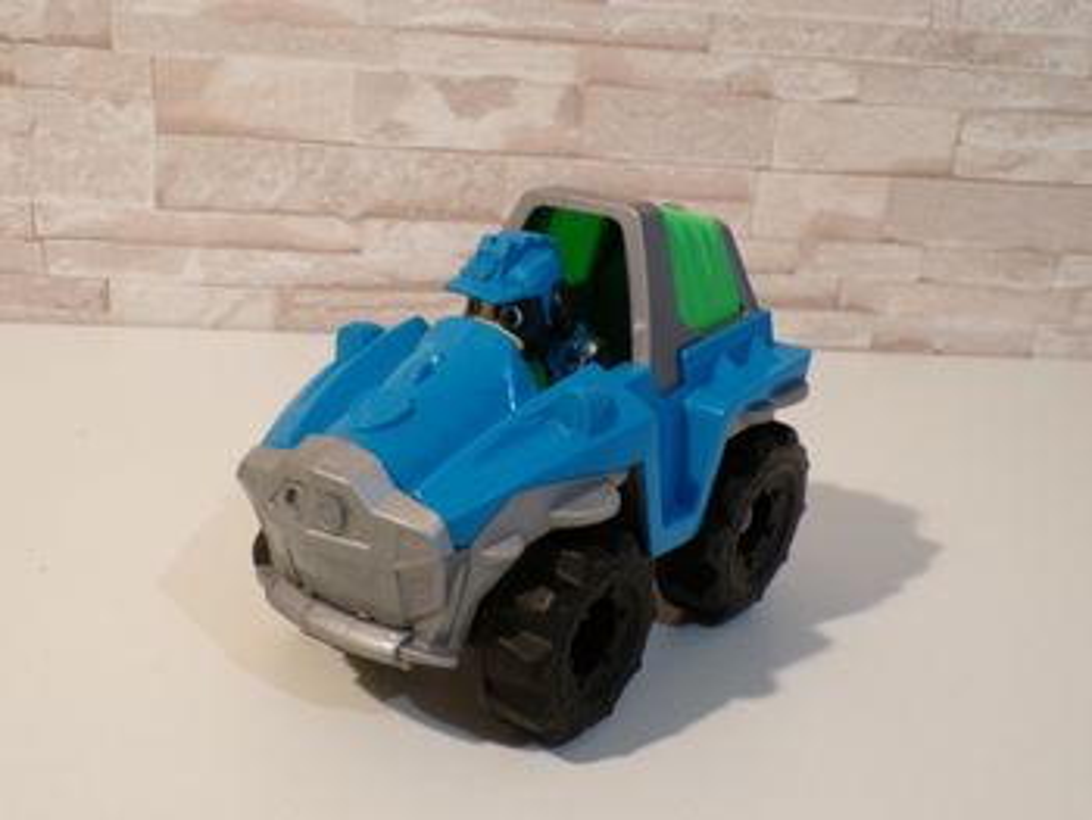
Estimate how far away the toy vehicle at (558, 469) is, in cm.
35.9
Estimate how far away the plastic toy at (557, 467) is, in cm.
35.9
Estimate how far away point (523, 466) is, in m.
0.307
